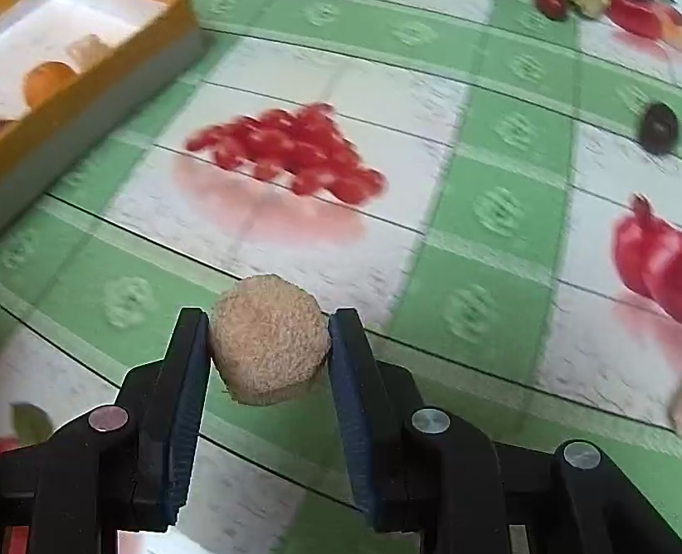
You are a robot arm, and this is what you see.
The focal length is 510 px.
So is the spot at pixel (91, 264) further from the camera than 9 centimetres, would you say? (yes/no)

yes

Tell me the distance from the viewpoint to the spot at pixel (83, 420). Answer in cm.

7.6

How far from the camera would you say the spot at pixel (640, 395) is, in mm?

168

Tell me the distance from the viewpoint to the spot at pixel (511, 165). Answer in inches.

8.6

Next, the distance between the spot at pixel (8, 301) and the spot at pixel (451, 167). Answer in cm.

20.4

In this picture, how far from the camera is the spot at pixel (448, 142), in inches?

8.8

